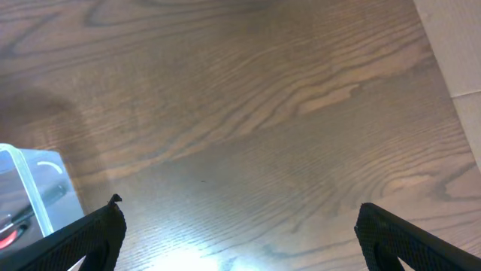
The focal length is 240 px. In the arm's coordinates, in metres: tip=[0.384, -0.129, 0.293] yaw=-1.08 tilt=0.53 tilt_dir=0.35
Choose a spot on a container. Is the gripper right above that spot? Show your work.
Container: at (40, 207)
Going straight down, the gripper lands at: (223, 174)
Error right in the picture ≈ -0.217 m
Error up in the picture ≈ -0.035 m
Picture right, in the arm's axes = (cos(yaw), sin(yaw)) = (cos(-1.08), sin(-1.08)) = (0.471, -0.882)
Picture up, in the arm's axes = (-sin(yaw), cos(yaw)) = (0.882, 0.471)
Move = error right × picture right + error up × picture up = -0.217 × (0.471, -0.882) + (-0.035) × (0.882, 0.471) = (-0.133, 0.175) m
New position = tip + move = (0.384, -0.129) + (-0.133, 0.175) = (0.251, 0.046) m
Distance to move = √((-0.133)² + 0.175²) = 0.220 m
Lined up (within 0.02 m)? 0.220 ≥ 0.02, so no
